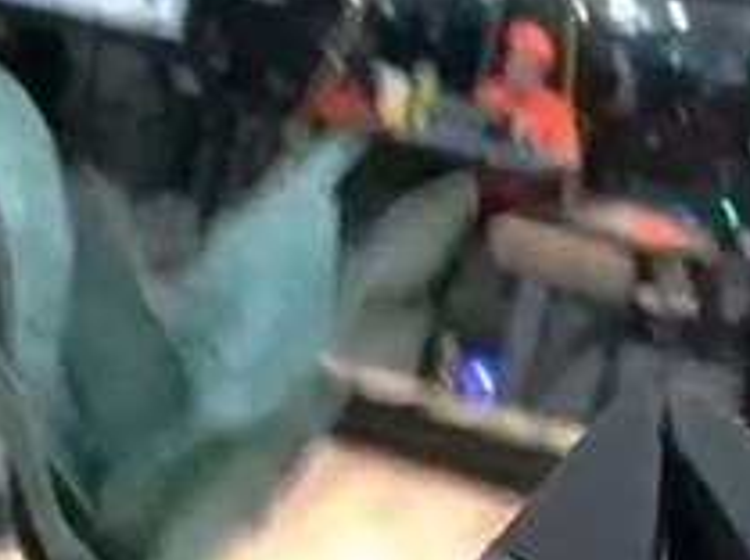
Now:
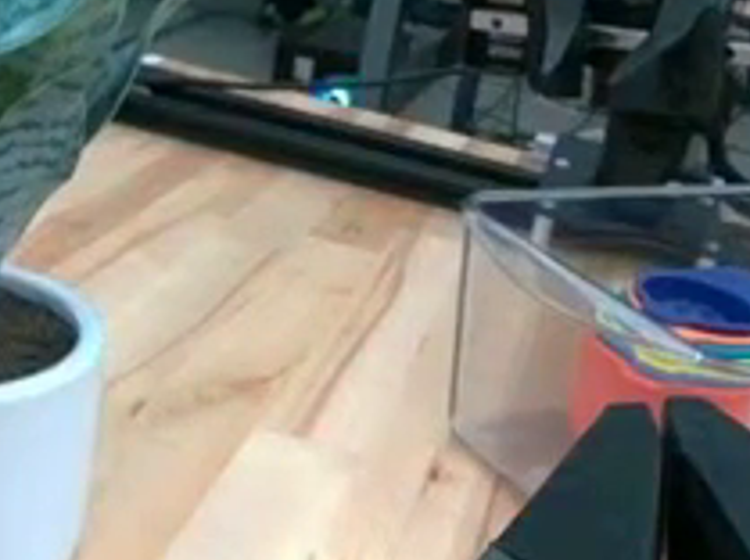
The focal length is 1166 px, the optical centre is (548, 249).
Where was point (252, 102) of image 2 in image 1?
[409, 409]
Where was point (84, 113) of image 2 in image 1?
[273, 463]
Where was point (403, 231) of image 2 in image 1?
hidden
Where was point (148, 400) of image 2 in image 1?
out of view
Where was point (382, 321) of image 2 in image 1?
out of view
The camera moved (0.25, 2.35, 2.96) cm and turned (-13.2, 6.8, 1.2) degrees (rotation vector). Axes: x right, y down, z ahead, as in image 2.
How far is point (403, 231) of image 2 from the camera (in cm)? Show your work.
In image 1: hidden, so can't triangulate
Depth by eye: about 68.7 cm
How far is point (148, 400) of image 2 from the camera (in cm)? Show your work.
In image 1: out of view, so can't triangulate
Depth by eye: about 44.7 cm
